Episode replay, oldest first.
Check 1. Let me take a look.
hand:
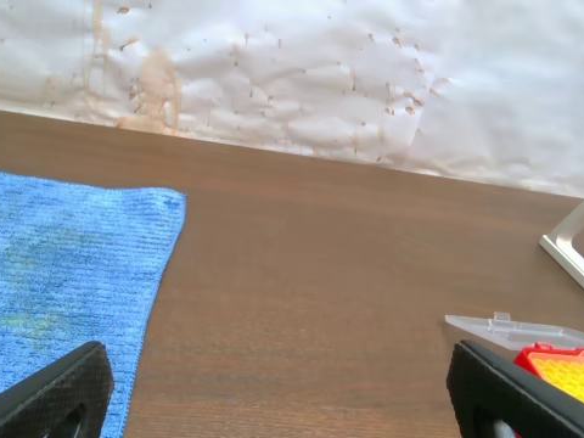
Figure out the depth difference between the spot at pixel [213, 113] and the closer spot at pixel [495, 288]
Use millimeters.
151
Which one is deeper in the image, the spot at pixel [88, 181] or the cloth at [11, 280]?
spot at pixel [88, 181]
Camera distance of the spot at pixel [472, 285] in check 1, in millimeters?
423
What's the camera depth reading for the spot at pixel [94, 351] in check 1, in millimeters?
90
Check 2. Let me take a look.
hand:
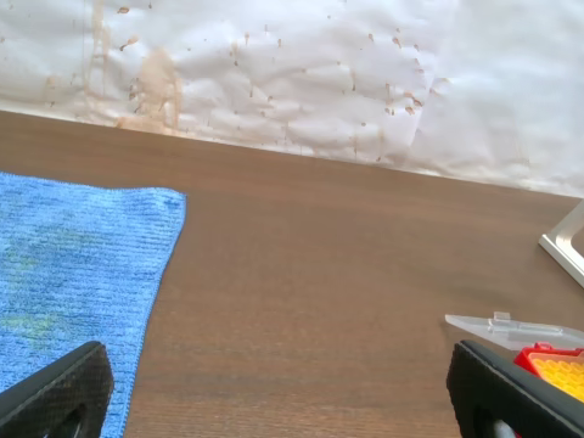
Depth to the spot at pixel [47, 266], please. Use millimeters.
311
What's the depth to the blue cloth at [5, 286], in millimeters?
285
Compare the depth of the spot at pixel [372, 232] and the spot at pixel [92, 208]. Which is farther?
spot at pixel [372, 232]
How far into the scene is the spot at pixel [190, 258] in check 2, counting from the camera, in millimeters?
363
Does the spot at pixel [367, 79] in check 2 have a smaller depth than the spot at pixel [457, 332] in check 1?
Nope.
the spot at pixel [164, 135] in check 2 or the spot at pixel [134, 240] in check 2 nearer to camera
spot at pixel [134, 240] in check 2
